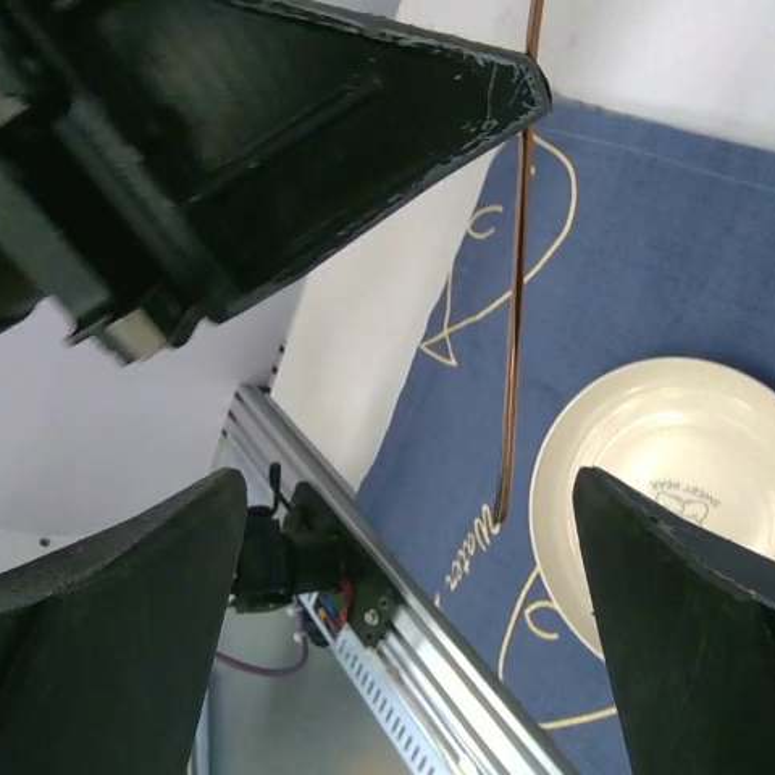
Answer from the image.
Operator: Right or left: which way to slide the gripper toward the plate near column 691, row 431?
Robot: I'd say right.
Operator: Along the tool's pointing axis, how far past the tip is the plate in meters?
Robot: About 0.15 m along the axis.
